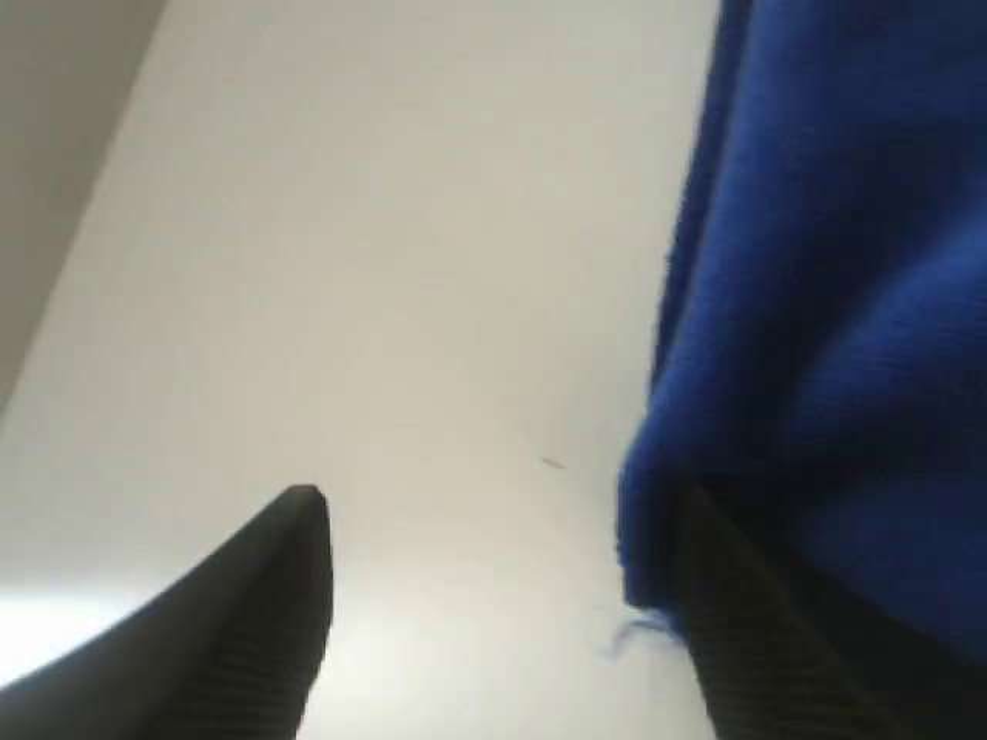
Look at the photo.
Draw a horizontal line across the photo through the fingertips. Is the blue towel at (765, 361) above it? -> Yes.
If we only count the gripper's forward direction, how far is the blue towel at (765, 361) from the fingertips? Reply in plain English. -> The blue towel at (765, 361) is 15mm ahead.
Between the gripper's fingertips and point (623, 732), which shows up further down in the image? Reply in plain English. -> In the image, point (623, 732) appears further down.
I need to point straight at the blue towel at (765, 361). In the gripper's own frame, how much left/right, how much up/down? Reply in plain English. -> The in-plane displacement from the gripper axis to the blue towel at (765, 361) amounts to 43mm to the right and 24mm up.
